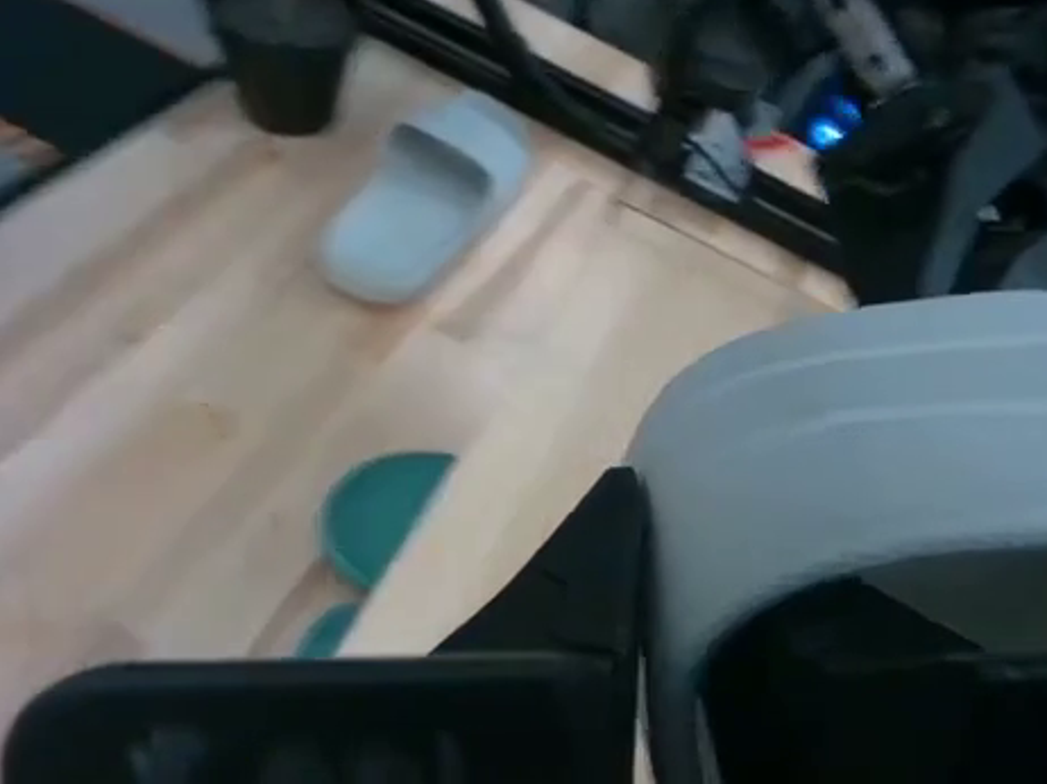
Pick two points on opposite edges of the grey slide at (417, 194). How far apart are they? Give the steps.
Actual size ~ 9.9 cm
Edges: (381, 164), (472, 239)
Apparent size = sqrt((472 - 381)**2 + (239 - 164)**2) = 118 px
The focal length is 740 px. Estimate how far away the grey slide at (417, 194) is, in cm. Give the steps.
Distance from the camera = focal length * actual size / apparent size = 740 * 9.9 / 118 = 62.1 cm
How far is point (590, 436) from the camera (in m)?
0.356
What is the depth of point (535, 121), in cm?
72.5
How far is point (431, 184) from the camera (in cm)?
60.5
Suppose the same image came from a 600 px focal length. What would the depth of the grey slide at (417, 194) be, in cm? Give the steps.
Distance from the camera = focal length * actual size / apparent size = 600 * 9.9 / 118 = 50.3 cm
